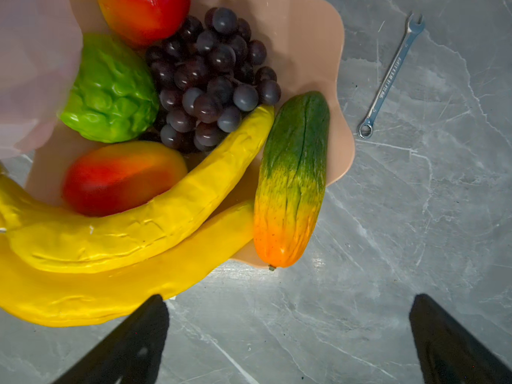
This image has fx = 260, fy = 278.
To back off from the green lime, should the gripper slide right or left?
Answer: right
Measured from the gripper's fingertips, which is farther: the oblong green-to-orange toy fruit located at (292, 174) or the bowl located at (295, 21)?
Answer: bowl
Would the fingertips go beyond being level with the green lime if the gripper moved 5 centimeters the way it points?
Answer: no
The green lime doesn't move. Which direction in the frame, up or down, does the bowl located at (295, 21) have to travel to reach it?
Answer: down
